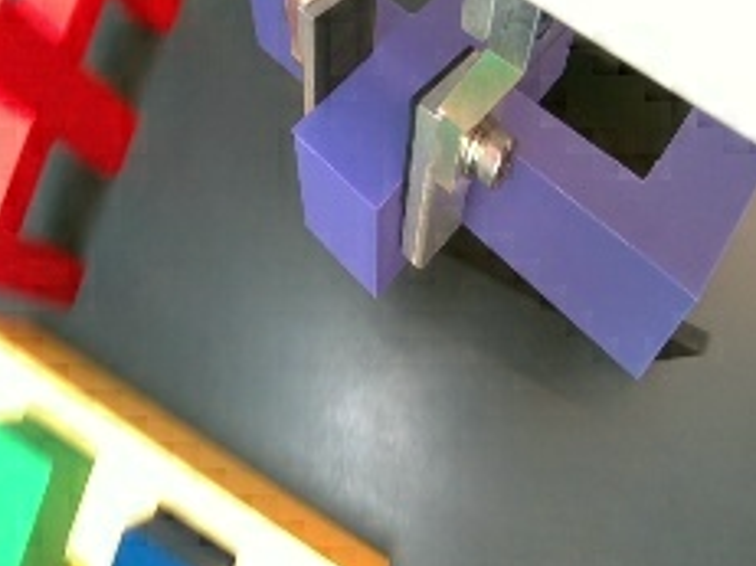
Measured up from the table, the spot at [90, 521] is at 5 cm.
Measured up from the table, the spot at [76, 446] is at 6 cm.
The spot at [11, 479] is 8 cm above the table.
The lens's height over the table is 27 cm.
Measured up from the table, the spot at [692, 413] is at 0 cm.
